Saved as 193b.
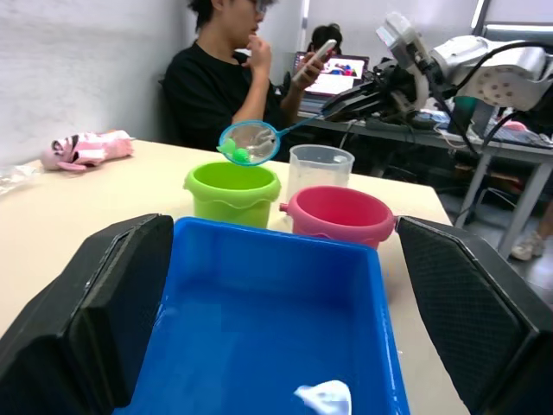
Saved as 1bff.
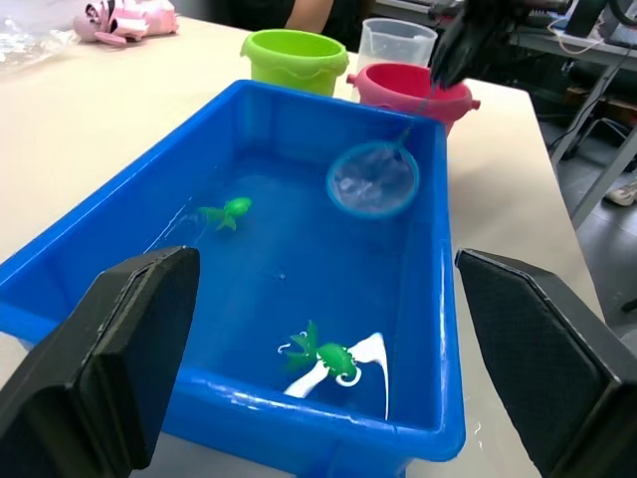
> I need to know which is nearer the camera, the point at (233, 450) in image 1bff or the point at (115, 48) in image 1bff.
Comparing how far the point at (233, 450) in image 1bff and the point at (115, 48) in image 1bff are from the camera, the nearer is the point at (233, 450) in image 1bff.
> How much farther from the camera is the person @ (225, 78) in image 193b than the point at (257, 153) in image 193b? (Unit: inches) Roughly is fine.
The range offset of the person @ (225, 78) in image 193b beyond the point at (257, 153) in image 193b is 21 inches.
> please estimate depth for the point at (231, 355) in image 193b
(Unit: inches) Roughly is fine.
The camera is separated from the point at (231, 355) in image 193b by 11 inches.
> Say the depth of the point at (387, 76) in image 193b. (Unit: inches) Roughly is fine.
Relative to the camera, the point at (387, 76) in image 193b sits at a depth of 15 inches.
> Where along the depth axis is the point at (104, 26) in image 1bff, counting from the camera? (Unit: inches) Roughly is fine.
Looking through the camera, the point at (104, 26) in image 1bff is about 24 inches away.
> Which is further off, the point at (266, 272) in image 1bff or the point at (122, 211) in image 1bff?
Of the point at (266, 272) in image 1bff and the point at (122, 211) in image 1bff, the more distant from the viewpoint is the point at (266, 272) in image 1bff.
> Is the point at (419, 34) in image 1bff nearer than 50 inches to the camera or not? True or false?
true
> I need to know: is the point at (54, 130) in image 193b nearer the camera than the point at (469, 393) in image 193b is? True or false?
false
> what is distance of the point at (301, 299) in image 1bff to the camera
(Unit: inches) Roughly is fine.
The point at (301, 299) in image 1bff has a depth from the camera of 10 inches.
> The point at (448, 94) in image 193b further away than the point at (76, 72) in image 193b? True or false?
false
